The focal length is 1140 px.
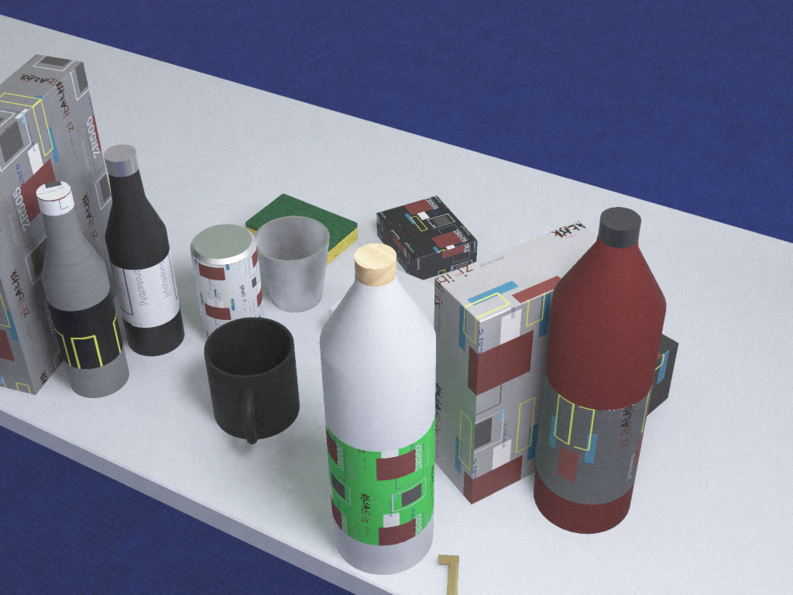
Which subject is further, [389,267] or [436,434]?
[436,434]

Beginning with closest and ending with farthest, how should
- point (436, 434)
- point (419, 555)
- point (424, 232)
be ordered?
1. point (419, 555)
2. point (436, 434)
3. point (424, 232)

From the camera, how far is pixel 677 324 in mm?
1220

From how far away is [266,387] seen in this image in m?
1.059

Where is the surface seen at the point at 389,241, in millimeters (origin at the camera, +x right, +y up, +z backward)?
(-8, 65, -1312)

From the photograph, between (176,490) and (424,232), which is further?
(424,232)

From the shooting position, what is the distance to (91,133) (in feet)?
3.781

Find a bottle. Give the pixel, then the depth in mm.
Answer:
(80, 299), 1064 mm

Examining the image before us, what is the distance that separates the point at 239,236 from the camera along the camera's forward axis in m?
1.145

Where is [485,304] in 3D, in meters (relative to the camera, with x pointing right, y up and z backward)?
(0.071, -0.005, -0.908)

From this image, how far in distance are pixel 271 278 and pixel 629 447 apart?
44.4 centimetres

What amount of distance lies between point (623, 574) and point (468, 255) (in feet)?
1.443

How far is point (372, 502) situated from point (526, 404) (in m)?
0.169

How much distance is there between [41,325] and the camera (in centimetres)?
113.2

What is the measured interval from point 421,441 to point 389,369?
91 mm

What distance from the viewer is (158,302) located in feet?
3.772

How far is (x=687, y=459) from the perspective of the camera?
1.072 metres

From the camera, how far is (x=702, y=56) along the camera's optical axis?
125.03 inches
